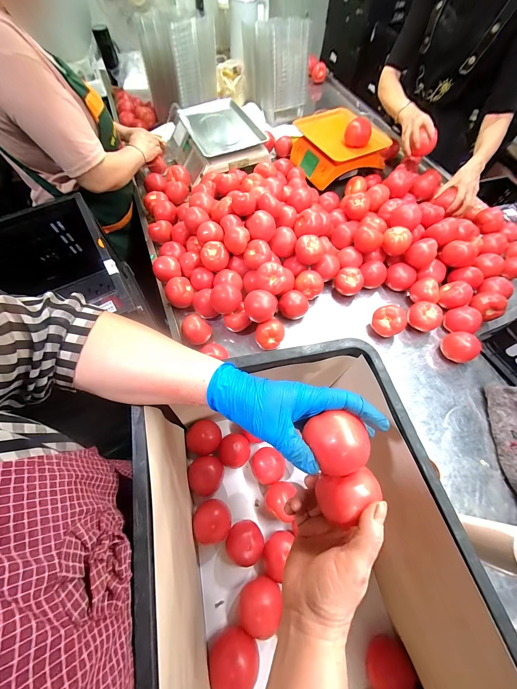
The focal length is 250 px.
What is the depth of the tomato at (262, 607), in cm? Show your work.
Endpoints: (261, 575), (261, 640)
Actual size ~ 10.0 cm
Size in the image = 640 - 575 = 65 px
Distance from the camera = focal length * actual size / size in the image = 250 * 10.0 / 65 = 38.5 cm
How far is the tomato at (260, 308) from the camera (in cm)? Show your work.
Endpoints: (260, 289), (260, 323)
Actual size ~ 8.1 cm
Size in the image = 323 - 289 = 34 px
Distance from the camera = focal length * actual size / size in the image = 250 * 8.1 / 34 = 59.6 cm
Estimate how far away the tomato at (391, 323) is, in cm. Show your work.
Endpoints: (371, 321), (407, 321)
Actual size ~ 9.2 cm
Size in the image = 407 - 371 = 36 px
Distance from the camera = focal length * actual size / size in the image = 250 * 9.2 / 36 = 63.9 cm
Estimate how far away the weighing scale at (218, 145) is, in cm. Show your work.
Endpoints: (169, 154), (261, 130)
Actual size ~ 35.1 cm
Size in the image = sqrt((261 - 169)**2 + (154 - 130)**2) = 95 px
Distance from the camera = focal length * actual size / size in the image = 250 * 35.1 / 95 = 92.4 cm
